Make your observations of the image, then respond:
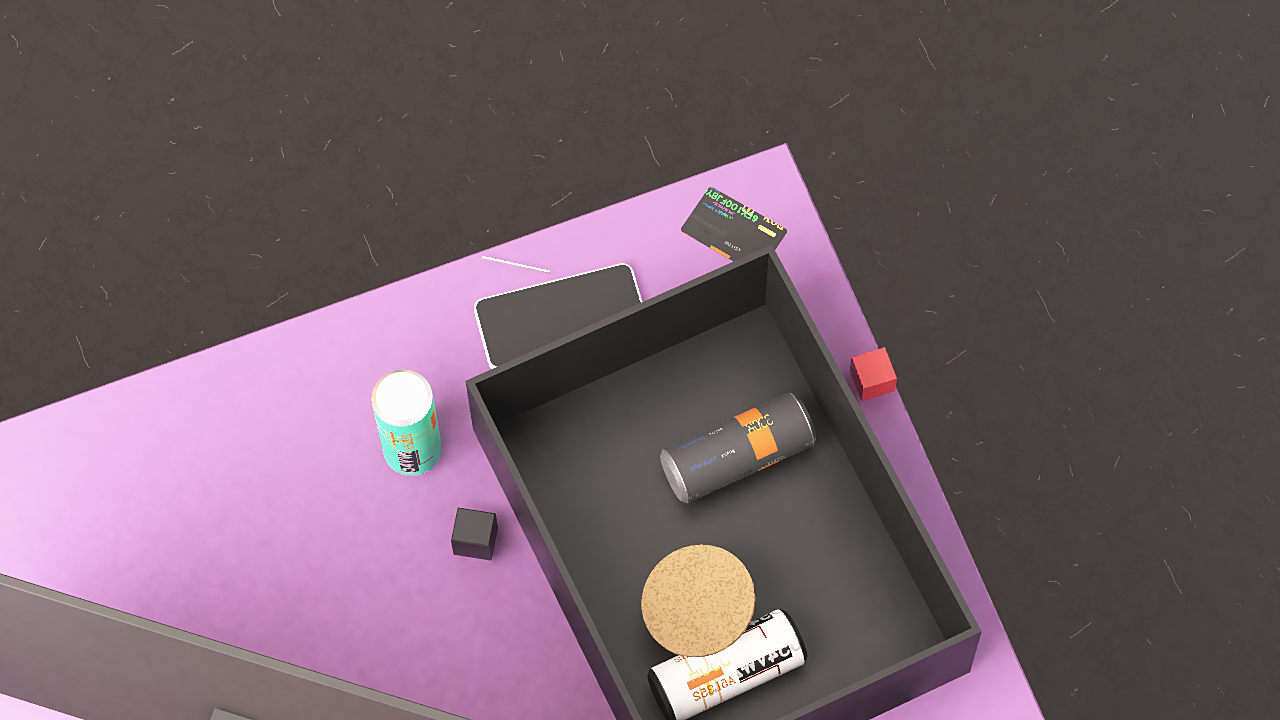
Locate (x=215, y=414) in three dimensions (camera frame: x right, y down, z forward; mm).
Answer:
(-387, 50, 3052)

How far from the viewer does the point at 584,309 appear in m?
3.079

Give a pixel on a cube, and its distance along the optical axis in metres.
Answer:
(873, 374), 3.026 metres

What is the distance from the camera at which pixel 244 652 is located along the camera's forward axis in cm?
249.4

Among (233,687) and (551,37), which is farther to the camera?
(551,37)

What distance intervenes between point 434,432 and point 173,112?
4.355ft

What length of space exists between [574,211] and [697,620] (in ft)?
4.207

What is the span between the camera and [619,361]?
304.3 cm

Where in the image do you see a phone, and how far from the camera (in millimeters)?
(552, 310), 3079 millimeters

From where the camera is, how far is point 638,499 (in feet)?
9.889

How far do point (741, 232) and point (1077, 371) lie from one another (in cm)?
102.5

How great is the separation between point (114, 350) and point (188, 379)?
3.336 ft

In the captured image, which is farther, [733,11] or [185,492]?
[733,11]

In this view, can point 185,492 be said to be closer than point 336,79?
Yes

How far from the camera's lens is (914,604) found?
2.974 meters

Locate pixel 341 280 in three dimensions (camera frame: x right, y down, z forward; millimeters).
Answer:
(-365, -97, 4089)

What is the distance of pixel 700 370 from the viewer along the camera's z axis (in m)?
3.061

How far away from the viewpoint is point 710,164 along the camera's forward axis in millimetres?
4143

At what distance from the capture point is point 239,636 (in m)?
2.972
